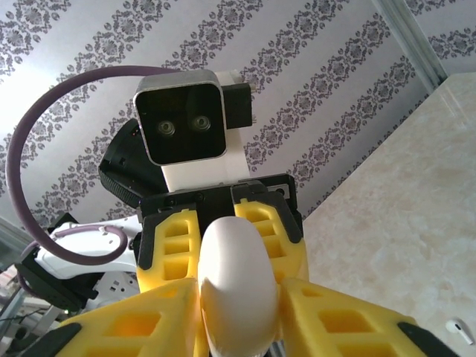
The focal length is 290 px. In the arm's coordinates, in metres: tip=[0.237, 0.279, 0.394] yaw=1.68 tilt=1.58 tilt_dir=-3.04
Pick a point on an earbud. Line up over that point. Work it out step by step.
Earbud: at (455, 325)
Going straight down, the gripper lands at: (240, 292)
Error right in the picture ≈ 0.031 m
Error up in the picture ≈ 0.186 m, ignoring height (the point only appears below the landing spot because of the viewpoint)
Picture right, in the arm's axes = (cos(yaw), sin(yaw)) = (cos(1.68), sin(1.68)) = (-0.109, 0.994)
Picture up, in the arm's axes = (-sin(yaw), cos(yaw)) = (-0.994, -0.109)
Move = error right · picture right + error up · picture up = 0.031 · (-0.109, 0.994) + 0.186 · (-0.994, -0.109) = (-0.188, 0.011) m
New position = tip + move = (0.237, 0.279) + (-0.188, 0.011) = (0.049, 0.290) m
Distance to move = √((-0.188)² + 0.011²) = 0.188 m
Lined up already (within 0.02 m)? 0.188 ≥ 0.02, so no
